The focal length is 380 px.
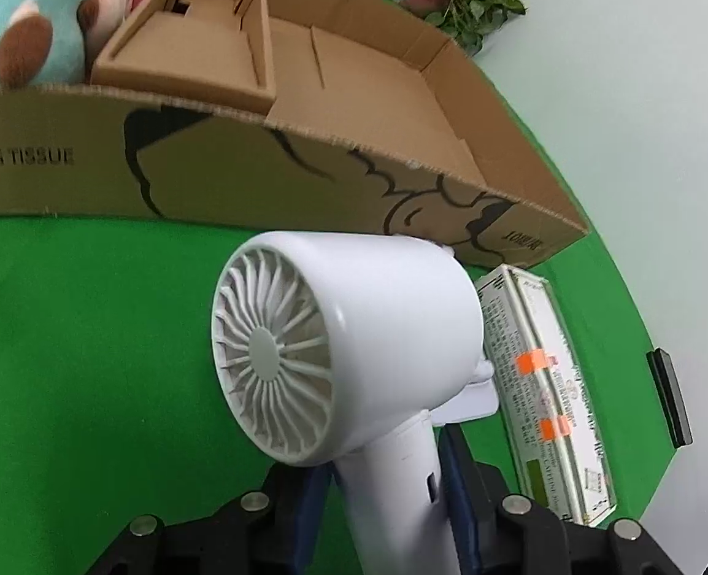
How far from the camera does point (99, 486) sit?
0.302ft

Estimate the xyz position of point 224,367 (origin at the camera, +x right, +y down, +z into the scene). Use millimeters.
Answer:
(-35, 21, 95)

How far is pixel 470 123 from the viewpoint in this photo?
0.368 m

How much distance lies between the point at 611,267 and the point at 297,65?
56.7 centimetres

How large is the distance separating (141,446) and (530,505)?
0.400 feet

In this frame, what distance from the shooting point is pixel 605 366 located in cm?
32.5

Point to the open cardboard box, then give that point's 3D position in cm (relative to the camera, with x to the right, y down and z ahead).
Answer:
[321, 177], at (-1.5, -4.9, 16.2)

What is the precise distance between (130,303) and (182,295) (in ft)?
0.076

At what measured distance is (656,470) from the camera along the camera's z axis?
0.295 m

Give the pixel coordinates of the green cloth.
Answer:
(45, 367)

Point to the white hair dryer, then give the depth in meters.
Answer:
(359, 349), 0.071 meters

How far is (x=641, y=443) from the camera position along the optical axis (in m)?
0.299

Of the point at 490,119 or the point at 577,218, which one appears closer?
the point at 577,218

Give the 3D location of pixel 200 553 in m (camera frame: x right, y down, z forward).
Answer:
(-0.033, 0.053, 0.058)

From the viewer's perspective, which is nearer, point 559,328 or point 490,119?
point 559,328

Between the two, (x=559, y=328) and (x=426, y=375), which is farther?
(x=559, y=328)

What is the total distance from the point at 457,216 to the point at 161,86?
16.6cm

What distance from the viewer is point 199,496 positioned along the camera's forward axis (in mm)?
109

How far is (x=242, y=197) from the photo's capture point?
163mm

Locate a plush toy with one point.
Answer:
(51, 29)

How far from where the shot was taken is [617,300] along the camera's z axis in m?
0.463
